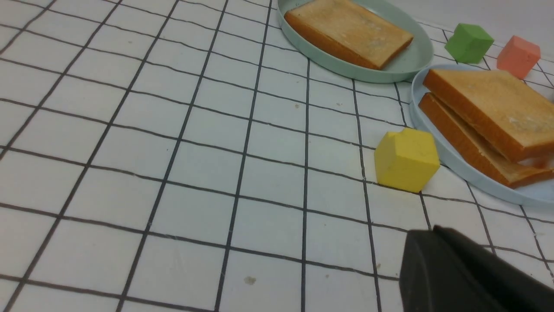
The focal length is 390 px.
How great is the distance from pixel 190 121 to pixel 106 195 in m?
0.09

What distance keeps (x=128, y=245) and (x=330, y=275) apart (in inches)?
4.73

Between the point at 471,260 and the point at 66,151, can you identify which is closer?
the point at 471,260

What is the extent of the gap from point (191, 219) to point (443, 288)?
0.601ft

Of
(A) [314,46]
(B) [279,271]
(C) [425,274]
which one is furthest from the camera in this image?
(A) [314,46]

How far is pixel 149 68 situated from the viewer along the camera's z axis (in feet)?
1.07

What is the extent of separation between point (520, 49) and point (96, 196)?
503mm

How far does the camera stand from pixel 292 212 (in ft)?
0.87

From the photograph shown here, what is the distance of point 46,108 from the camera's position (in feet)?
0.89

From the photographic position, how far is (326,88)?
37.3 centimetres

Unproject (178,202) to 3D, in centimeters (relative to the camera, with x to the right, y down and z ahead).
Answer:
(-6.4, 2.6, 24.8)

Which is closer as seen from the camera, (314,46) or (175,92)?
(175,92)

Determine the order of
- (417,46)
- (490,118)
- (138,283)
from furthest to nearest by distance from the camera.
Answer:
1. (417,46)
2. (490,118)
3. (138,283)

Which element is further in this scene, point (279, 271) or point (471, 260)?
point (279, 271)

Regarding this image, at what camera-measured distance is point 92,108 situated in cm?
28.1

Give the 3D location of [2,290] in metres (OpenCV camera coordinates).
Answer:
(-0.134, 0.063, 0.189)

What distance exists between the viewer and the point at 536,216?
1.079 ft

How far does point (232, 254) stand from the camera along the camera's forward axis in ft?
0.77

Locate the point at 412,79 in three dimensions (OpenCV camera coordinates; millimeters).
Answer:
(144, -88, 426)

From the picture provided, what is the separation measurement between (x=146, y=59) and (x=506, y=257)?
32.4cm

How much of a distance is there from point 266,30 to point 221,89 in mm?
120

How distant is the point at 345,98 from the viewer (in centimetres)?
37.2

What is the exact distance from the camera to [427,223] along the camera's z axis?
0.953ft
